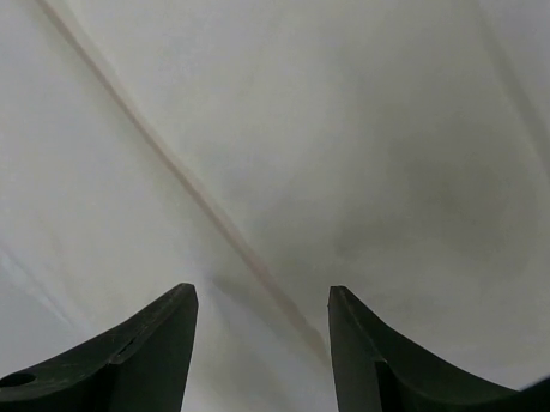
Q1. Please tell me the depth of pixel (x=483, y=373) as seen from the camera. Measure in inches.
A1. Looks like 7.2in.

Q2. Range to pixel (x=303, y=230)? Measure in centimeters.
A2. 16.8cm from the camera.

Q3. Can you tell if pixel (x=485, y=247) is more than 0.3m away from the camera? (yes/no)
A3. No

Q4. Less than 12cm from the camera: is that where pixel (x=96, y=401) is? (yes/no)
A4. Yes

